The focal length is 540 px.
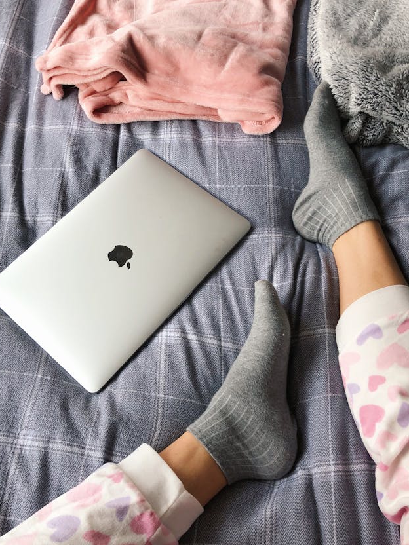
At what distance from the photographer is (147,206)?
91 cm

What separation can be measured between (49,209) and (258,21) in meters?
0.58

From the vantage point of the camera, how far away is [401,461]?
27.0 inches

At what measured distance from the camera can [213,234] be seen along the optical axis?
35.5 inches

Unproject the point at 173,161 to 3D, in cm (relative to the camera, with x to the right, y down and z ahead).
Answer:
(-6, -21, 101)

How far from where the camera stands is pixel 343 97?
1030 millimetres

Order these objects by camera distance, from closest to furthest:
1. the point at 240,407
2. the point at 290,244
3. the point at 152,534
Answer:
the point at 152,534 → the point at 240,407 → the point at 290,244

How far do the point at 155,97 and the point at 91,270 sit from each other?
399 millimetres

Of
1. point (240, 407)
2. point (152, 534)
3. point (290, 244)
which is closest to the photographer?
point (152, 534)

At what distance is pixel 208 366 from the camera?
2.71ft

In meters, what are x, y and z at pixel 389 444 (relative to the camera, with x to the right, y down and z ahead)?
(0.23, 0.22, 0.69)

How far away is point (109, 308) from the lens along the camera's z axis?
0.81 meters

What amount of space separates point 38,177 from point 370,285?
61 centimetres

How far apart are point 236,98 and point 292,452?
24.7 inches

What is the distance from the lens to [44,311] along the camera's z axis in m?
0.81

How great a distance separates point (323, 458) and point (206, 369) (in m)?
0.21

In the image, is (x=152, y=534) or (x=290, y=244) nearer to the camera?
(x=152, y=534)

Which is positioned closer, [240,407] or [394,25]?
[240,407]

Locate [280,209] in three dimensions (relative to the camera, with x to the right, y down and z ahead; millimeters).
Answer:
(137, -114, 968)

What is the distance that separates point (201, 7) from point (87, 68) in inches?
10.9

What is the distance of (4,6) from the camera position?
117 centimetres

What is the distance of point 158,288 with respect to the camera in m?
0.84

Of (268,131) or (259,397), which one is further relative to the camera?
(268,131)
